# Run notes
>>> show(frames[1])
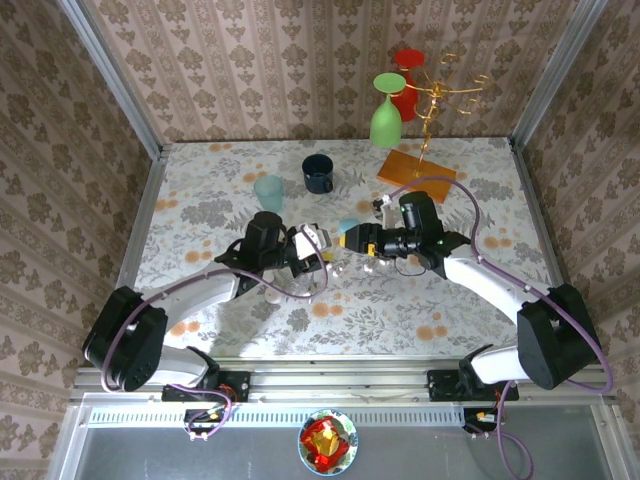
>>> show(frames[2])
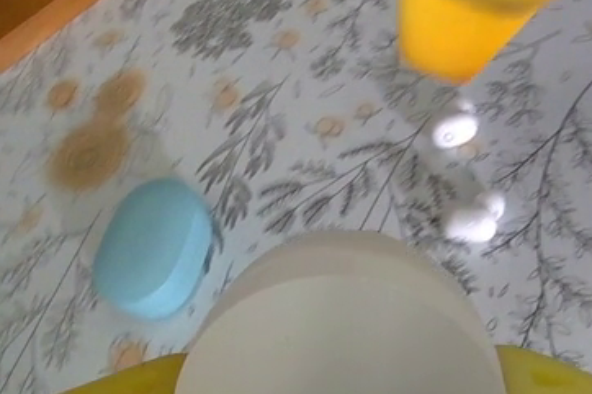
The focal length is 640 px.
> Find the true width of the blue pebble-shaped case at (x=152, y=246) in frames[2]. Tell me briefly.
Best guess: 0.044 metres.
